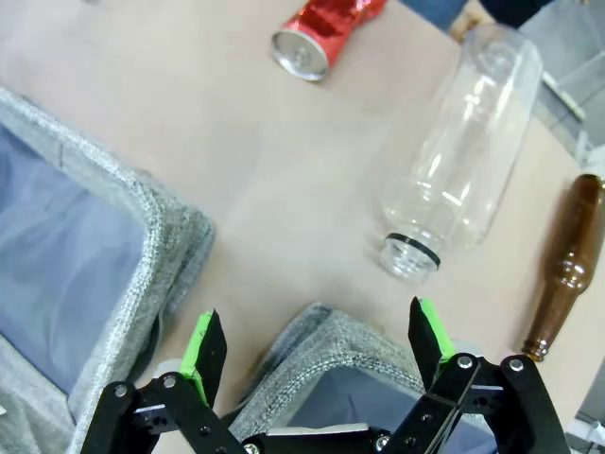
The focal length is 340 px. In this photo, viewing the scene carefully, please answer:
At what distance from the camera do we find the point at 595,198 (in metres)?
0.25

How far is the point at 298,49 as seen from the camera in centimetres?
24.1

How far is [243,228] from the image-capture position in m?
0.25

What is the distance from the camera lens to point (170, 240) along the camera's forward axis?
0.511 ft

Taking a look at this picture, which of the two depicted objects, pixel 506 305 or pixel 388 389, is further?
pixel 506 305

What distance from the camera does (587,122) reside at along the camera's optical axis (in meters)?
1.17

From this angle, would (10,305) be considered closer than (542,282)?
Yes

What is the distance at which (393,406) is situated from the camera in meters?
0.24

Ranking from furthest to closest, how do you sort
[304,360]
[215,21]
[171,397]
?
[215,21]
[304,360]
[171,397]

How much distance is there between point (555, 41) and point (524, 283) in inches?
54.64

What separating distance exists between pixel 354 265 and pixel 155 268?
0.16 meters

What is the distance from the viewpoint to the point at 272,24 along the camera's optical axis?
0.885ft

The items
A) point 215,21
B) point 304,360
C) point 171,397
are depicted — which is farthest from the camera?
point 215,21

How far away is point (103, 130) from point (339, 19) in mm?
210

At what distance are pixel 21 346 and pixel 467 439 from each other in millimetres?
398

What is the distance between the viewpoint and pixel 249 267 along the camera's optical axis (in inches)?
9.79

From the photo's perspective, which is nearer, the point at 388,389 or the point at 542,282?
the point at 388,389

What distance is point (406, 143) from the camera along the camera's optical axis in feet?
0.89

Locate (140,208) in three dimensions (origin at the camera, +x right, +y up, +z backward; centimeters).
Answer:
(-6.9, 1.1, -13.7)

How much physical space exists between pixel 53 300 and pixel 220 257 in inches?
5.71

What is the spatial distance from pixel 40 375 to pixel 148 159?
20.6 centimetres

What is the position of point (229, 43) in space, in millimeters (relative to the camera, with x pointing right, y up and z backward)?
(-63, 165, -263)

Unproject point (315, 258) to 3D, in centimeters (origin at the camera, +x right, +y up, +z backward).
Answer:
(1.0, -1.9, -25.5)
